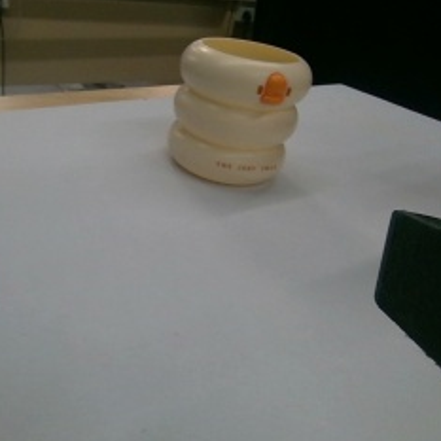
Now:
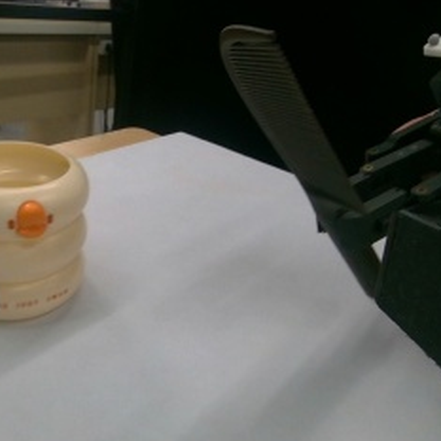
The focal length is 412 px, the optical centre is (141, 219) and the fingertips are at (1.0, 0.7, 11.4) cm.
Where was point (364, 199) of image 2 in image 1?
out of view
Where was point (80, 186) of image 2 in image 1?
[309, 73]
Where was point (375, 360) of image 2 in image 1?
out of view
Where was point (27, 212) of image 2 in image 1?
[274, 82]
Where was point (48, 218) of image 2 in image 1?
[287, 91]
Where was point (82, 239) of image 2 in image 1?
[293, 129]
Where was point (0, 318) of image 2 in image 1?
[217, 180]
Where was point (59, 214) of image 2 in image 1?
[295, 90]
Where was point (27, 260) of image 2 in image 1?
[251, 130]
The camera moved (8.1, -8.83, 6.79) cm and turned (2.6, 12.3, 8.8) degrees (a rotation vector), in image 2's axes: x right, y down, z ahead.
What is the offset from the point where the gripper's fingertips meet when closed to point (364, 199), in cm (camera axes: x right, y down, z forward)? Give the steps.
Match in image 1: out of view, so can't triangulate
Depth: about 25.3 cm
Right of the camera = (x - centre x) * depth / focal length = (364 - 141) * 25.3 / 412 = 13.7 cm
Down from the camera = (y - centre y) * depth / focal length = (199 - 219) * 25.3 / 412 = -1.2 cm
Offset = (right, down, depth) - fingertips = (13.7, -1.2, 25.3) - (1.0, 0.7, 11.4) = (12.7, -1.9, 13.9) cm
Between the fingers? no
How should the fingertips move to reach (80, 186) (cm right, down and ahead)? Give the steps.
Match in image 1: (309, 73)
Lens distortion: small
Corrected for the turn = (309, 73) rotated by (-2.6, -12.3, -8.8) degrees = (191, 85)
Disparity in x = 191 - 80 = 111 px
Pixels from centre = 191 - 141 = 50 px
Depth = (focal length * move right - pixels from centre * move ahead) / disparity = (412 * 8.1 - 50 * 6.79) / 111 = (3337.2 - 339.5) / 111 = 2997.7 / 111 = 27.0 cm
Right of the camera = (x - centre x) * depth / focal length = (80 - 141) * 27.0 / 412 = -4.0 cm
Down from the camera = (y - centre y) * depth / focal length = (186 - 219) * 27.0 / 412 = -2.2 cm
Offset = (right, down, depth) - fingertips = (-4.0, -2.2, 27.0) - (1.0, 0.7, 11.4) = (-5.0, -2.9, 15.6) cm
Between the fingers? no
